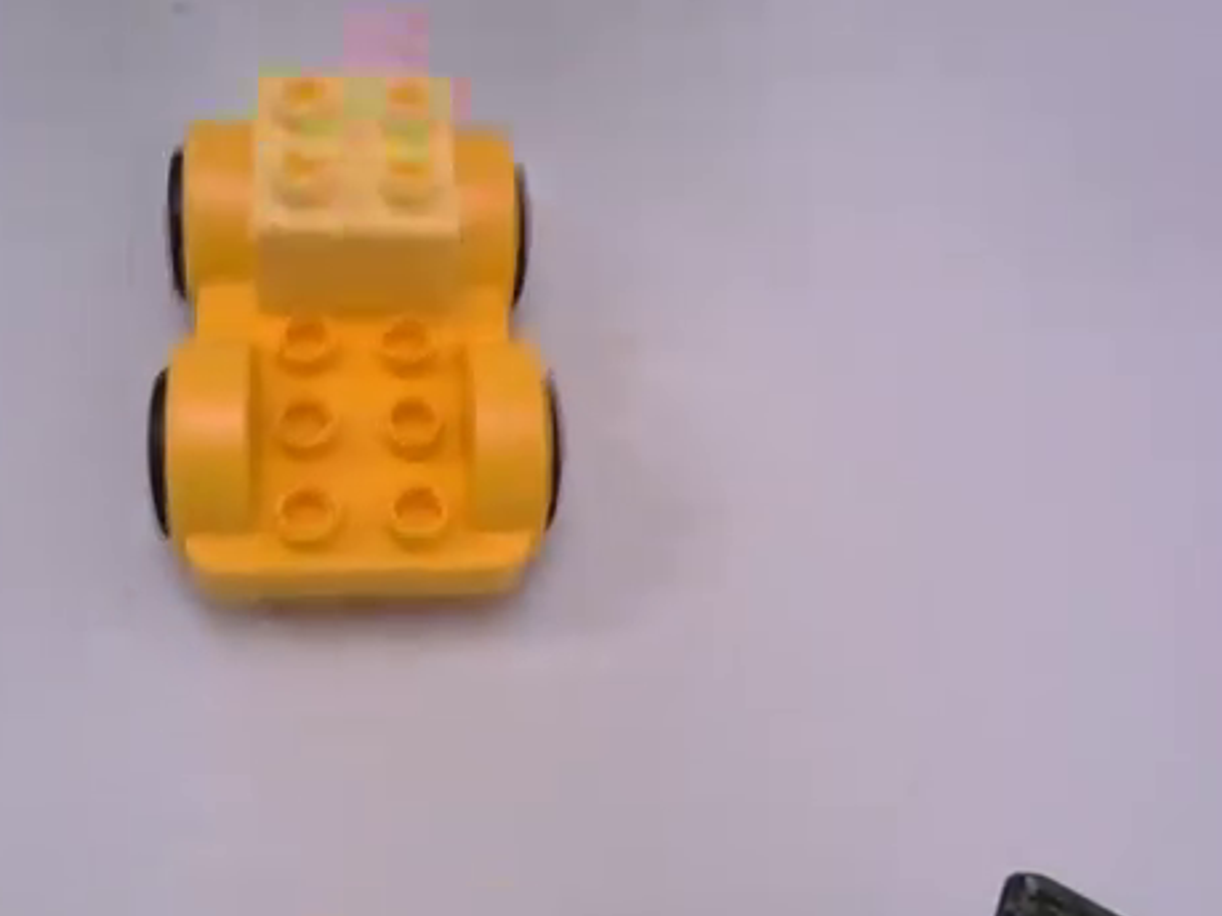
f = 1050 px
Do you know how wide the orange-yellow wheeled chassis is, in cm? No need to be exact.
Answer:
5
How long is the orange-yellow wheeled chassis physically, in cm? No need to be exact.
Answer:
8
